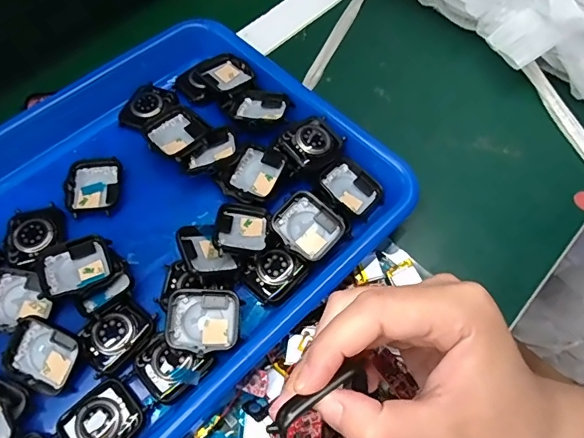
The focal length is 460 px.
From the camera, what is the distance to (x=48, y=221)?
0.311 m

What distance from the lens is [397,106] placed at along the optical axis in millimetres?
397

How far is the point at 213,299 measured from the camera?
288mm

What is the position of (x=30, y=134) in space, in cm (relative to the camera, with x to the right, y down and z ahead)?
(-20.8, -6.7, 36.5)

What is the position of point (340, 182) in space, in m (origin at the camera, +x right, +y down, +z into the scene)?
(0.035, -0.026, 0.336)

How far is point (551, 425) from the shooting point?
7.96 inches

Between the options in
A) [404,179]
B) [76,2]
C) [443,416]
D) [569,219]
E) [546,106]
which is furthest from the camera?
[76,2]

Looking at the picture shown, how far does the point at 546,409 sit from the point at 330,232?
0.155 m

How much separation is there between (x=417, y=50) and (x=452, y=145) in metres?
0.104

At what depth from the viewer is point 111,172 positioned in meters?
0.336

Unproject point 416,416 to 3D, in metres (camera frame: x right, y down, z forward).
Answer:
(0.046, 0.073, 0.172)

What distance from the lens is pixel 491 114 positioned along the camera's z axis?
39.6 centimetres

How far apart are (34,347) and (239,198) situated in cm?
15.6

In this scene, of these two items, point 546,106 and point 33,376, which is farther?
point 546,106

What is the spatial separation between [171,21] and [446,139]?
6.769 feet

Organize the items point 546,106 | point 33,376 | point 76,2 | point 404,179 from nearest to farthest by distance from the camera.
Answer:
1. point 33,376
2. point 404,179
3. point 546,106
4. point 76,2

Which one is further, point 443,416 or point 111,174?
point 111,174

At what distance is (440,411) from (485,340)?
32mm

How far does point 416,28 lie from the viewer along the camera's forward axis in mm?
437

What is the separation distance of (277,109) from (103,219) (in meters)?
0.151

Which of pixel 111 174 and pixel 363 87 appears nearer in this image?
pixel 111 174

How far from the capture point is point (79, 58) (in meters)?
1.168

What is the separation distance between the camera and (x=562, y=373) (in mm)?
755
